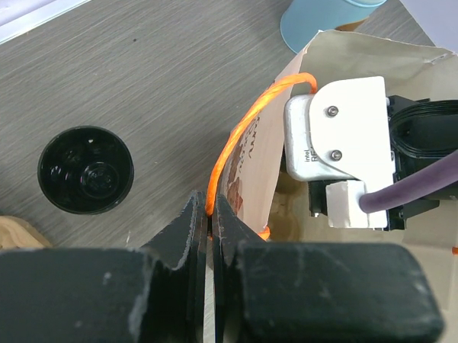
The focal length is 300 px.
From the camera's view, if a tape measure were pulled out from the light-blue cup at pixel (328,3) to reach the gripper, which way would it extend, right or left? Left.
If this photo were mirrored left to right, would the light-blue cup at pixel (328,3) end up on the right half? No.
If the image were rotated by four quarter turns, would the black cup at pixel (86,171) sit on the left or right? Left.
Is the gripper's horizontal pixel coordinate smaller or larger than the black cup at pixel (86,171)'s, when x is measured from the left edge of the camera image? Larger.
